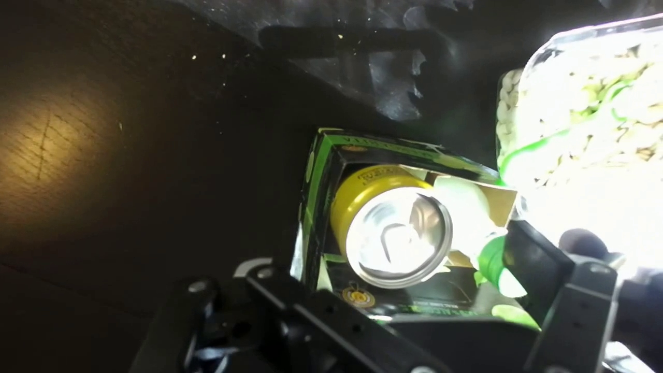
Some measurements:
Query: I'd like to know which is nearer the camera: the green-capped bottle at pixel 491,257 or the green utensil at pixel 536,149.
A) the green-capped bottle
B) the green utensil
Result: A)
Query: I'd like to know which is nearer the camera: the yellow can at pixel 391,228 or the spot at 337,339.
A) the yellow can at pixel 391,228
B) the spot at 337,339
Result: B)
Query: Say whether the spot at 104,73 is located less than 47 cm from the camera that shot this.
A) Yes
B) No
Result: A)
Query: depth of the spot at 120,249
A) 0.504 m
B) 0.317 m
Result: B)
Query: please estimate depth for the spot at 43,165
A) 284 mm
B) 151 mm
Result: A)
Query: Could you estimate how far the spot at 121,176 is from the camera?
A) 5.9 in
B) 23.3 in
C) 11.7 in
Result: C)
